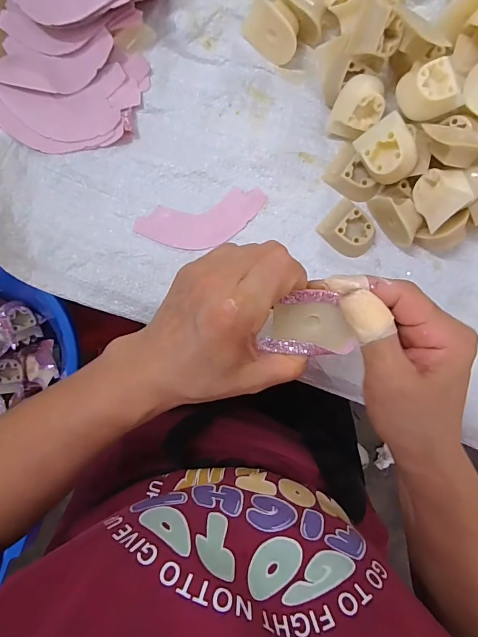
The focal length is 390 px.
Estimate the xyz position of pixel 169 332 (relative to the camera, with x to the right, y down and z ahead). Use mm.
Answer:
(-40, 8, 229)

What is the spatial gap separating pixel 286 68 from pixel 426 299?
0.262 m

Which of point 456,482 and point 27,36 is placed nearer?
point 456,482

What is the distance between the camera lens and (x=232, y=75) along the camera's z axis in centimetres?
35.7

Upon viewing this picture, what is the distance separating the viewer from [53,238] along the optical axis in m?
0.355

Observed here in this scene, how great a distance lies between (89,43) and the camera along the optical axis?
33.3 centimetres

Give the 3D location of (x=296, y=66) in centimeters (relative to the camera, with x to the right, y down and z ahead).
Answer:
(5.2, -23.0, 35.9)

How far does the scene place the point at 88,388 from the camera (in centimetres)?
24.8

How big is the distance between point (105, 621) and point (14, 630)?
0.038 m

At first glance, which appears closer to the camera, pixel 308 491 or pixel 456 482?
pixel 456 482

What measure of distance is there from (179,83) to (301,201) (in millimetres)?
154

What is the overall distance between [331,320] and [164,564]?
161mm

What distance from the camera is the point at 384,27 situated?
294 millimetres

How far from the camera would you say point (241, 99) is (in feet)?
1.175

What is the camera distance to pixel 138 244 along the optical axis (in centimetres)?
36.1

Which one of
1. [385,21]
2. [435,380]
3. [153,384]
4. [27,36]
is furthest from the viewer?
[27,36]

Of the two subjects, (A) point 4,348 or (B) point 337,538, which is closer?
(B) point 337,538

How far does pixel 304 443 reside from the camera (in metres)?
0.446

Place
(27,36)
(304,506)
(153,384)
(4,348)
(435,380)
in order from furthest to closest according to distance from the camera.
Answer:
(4,348)
(27,36)
(304,506)
(153,384)
(435,380)

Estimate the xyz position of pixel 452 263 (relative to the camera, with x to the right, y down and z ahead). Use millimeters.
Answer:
(200, -52, 369)

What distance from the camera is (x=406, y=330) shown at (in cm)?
22.5

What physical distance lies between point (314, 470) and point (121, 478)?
190 millimetres

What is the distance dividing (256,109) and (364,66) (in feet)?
0.315
